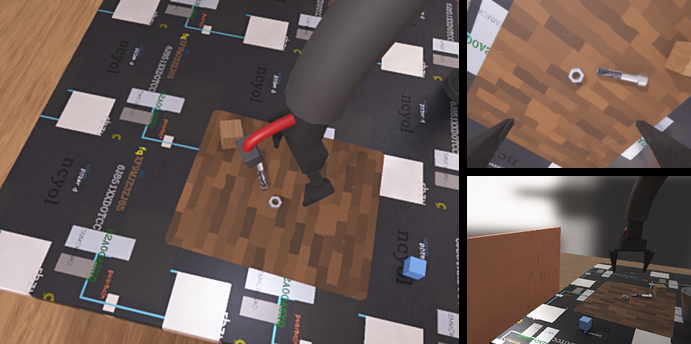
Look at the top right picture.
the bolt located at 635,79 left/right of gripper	Right.
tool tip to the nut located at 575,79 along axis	9.4 centimetres.
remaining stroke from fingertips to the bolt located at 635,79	8.5 centimetres.
